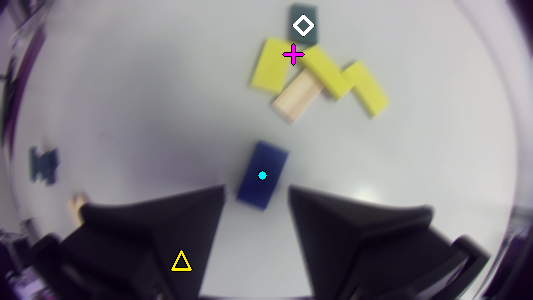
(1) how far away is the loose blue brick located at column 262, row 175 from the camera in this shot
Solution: 122mm.
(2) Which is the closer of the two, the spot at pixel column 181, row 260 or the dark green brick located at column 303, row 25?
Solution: The spot at pixel column 181, row 260.
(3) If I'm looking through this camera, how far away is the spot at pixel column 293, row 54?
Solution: 129mm.
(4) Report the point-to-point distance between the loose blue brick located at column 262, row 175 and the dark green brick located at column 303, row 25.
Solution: 117mm.
